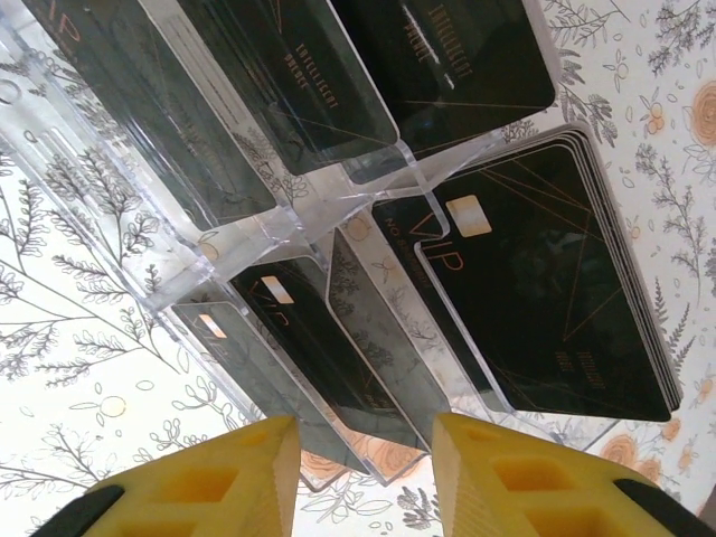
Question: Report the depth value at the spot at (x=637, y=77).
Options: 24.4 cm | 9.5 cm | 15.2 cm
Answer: 24.4 cm

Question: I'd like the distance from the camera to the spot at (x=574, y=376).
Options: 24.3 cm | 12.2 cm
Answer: 12.2 cm

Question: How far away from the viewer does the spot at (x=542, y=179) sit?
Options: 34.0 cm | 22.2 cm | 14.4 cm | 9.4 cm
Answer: 9.4 cm

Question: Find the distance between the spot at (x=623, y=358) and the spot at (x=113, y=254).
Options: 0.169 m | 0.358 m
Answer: 0.169 m

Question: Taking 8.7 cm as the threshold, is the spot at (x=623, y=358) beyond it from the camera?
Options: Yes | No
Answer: Yes

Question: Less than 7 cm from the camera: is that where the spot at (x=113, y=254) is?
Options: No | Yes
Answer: No

